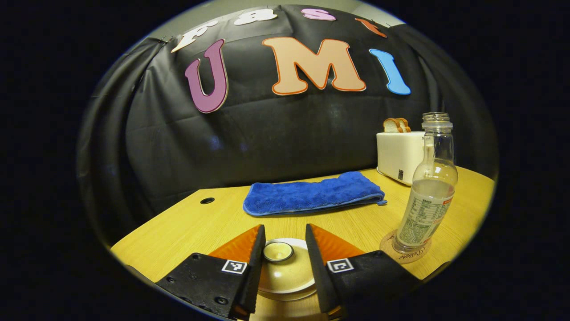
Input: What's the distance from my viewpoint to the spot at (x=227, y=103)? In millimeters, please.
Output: Close to 446 mm.
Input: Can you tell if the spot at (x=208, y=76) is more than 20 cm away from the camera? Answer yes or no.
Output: yes
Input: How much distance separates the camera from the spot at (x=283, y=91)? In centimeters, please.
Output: Approximately 41.3 cm.
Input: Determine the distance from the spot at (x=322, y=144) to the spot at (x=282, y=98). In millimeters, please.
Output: Looks like 230 mm.
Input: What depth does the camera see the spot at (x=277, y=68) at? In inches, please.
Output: Around 15.3 in.
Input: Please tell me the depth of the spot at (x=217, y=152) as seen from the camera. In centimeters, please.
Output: Depth: 50.6 cm.
